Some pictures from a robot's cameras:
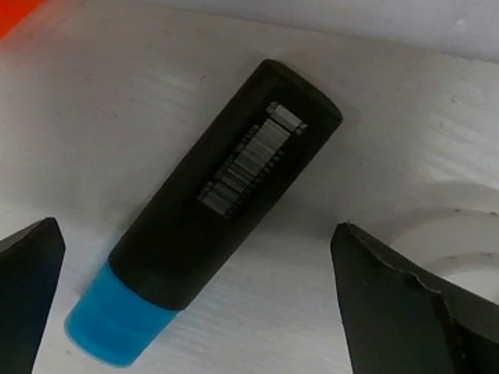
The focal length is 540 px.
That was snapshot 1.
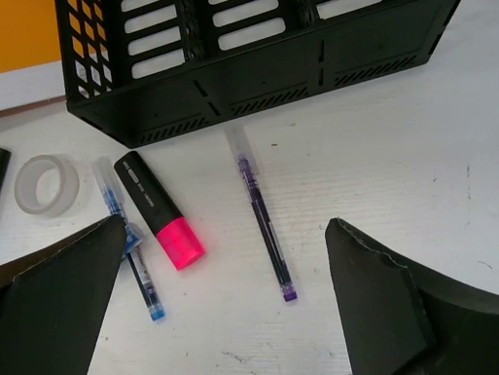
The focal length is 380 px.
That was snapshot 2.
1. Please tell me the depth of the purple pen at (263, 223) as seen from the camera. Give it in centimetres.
28.5 centimetres
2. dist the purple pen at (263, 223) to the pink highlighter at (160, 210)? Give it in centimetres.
8.0 centimetres
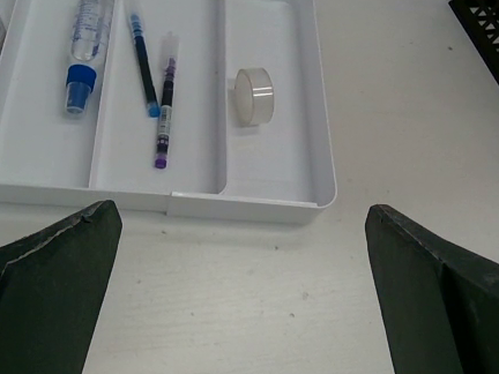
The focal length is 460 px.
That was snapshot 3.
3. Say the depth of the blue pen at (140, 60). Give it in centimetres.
41.3 centimetres
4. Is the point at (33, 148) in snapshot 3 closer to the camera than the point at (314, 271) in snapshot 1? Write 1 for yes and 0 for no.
0
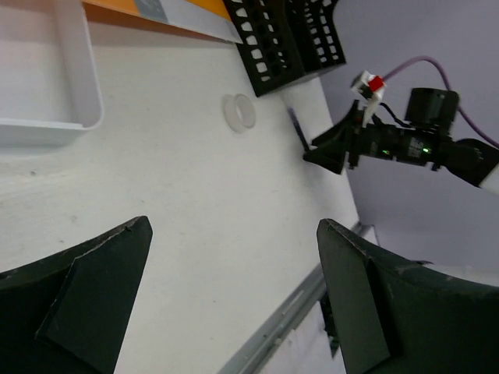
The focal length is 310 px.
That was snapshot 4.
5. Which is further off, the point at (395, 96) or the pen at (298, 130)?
The point at (395, 96)
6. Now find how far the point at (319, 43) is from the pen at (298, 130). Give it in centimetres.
17.3 centimetres
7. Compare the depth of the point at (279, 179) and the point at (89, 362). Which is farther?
The point at (279, 179)
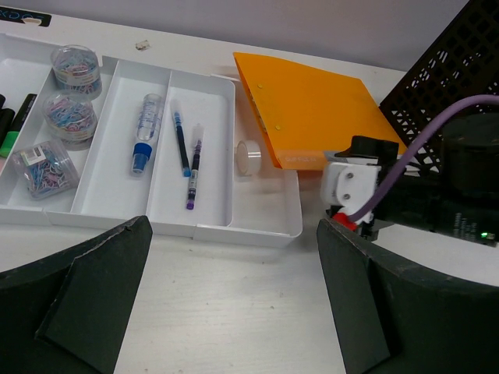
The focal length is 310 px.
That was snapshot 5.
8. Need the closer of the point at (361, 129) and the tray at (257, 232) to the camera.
The tray at (257, 232)
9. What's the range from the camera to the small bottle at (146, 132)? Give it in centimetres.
41.5 centimetres
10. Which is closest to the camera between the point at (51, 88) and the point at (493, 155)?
The point at (493, 155)
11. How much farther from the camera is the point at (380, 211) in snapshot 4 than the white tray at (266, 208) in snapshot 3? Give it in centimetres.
45.1 centimetres
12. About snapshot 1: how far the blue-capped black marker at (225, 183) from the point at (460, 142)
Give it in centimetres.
5.9 centimetres
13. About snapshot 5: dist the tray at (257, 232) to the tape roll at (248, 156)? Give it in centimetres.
11.0 centimetres
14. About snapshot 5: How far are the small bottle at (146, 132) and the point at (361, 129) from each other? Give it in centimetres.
36.6 centimetres
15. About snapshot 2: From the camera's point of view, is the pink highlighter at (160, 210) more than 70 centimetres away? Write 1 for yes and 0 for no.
0
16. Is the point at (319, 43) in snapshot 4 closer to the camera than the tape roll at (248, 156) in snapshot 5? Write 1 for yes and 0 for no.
0
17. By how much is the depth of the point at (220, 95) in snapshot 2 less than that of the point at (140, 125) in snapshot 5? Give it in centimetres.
14.7 centimetres
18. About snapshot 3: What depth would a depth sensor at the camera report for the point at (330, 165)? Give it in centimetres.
38.7 centimetres
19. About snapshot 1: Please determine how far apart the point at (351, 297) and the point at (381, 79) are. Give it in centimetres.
5.3 centimetres
